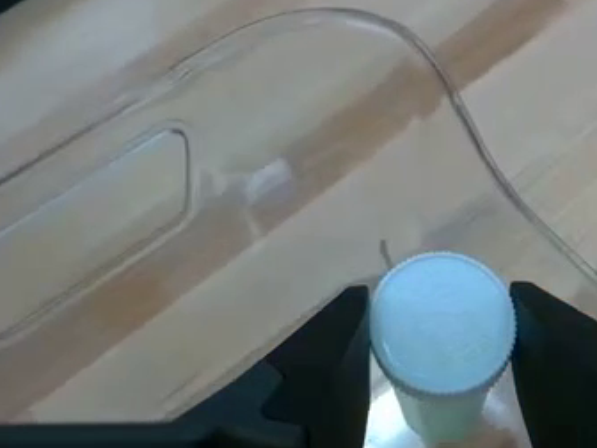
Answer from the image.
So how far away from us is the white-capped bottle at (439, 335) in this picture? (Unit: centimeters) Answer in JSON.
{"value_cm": 9.0}
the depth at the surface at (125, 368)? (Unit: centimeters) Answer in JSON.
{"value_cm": 21.5}
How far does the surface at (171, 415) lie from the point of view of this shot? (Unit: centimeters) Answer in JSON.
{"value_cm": 20.2}
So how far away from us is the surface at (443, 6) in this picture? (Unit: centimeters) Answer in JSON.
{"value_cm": 25.7}
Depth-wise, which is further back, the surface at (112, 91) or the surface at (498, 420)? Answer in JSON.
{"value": "surface at (112, 91)"}
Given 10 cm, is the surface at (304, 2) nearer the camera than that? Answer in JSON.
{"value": false}
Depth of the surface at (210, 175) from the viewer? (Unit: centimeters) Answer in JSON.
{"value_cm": 24.6}
